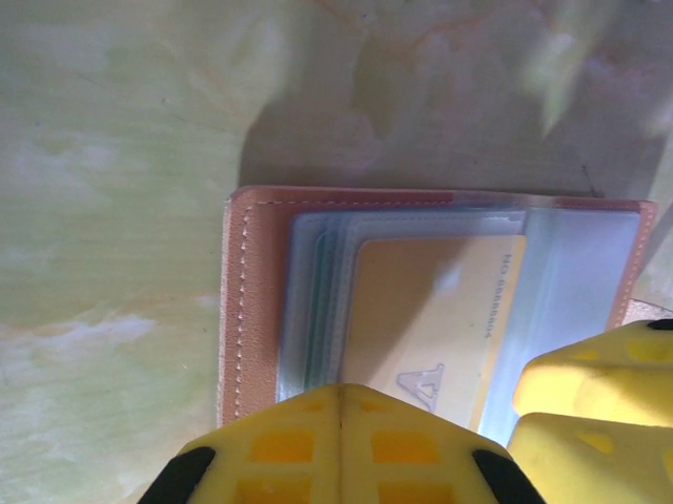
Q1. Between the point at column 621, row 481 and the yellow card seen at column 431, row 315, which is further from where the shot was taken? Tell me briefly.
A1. It's the yellow card seen at column 431, row 315.

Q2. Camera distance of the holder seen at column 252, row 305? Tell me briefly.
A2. Roughly 8.7cm.

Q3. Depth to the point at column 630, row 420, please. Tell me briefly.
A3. It's 9.2cm away.

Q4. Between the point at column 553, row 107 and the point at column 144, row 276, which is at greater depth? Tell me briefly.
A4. The point at column 553, row 107 is more distant.

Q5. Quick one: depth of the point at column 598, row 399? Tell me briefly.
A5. The camera is 9.4cm from the point at column 598, row 399.

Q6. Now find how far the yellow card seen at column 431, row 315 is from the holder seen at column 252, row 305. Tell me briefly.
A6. About 4.6cm, straight-line.

